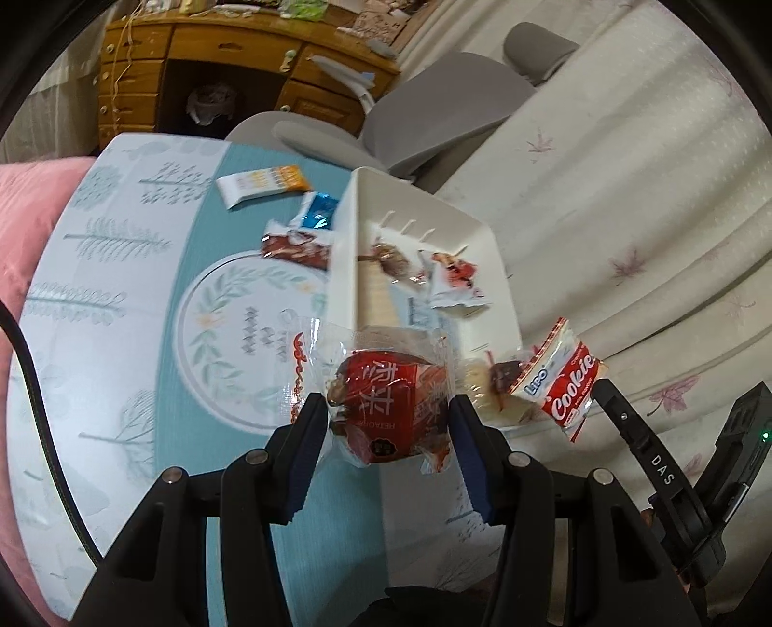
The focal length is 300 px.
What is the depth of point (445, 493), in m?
0.33
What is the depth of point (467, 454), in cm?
8.3
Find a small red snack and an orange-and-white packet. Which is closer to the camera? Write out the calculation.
Small red snack: at (392, 397), depth ≈ 10.1 cm
Orange-and-white packet: at (558, 377), depth ≈ 18.7 cm
Compare the depths: 10.1 < 18.7
Closer: small red snack
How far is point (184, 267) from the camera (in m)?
0.27
